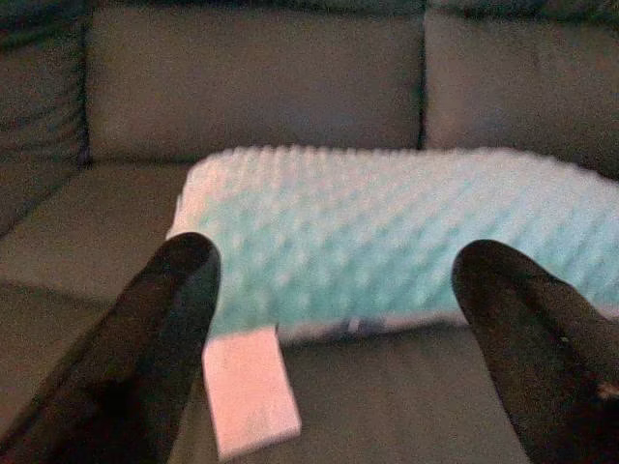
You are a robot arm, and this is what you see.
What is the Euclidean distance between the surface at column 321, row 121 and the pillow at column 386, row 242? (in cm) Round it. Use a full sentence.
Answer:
The real-world distance between the surface at column 321, row 121 and the pillow at column 386, row 242 is approximately 37 cm.
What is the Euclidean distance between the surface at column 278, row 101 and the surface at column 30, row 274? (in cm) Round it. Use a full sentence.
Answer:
The real-world distance between the surface at column 278, row 101 and the surface at column 30, row 274 is approximately 39 cm.
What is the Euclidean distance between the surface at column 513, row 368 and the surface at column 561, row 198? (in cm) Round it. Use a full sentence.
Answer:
The real-world distance between the surface at column 513, row 368 and the surface at column 561, row 198 is approximately 30 cm.
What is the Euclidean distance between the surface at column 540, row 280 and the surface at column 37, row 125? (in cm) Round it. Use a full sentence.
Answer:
The real-world distance between the surface at column 540, row 280 and the surface at column 37, row 125 is approximately 68 cm.
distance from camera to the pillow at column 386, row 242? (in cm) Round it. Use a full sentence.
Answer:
The estimated depth of the pillow at column 386, row 242 from the camera is 28 cm.
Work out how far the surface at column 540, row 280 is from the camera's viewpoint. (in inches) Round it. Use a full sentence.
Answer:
Relative to the camera, the surface at column 540, row 280 sits at a depth of 3 in.
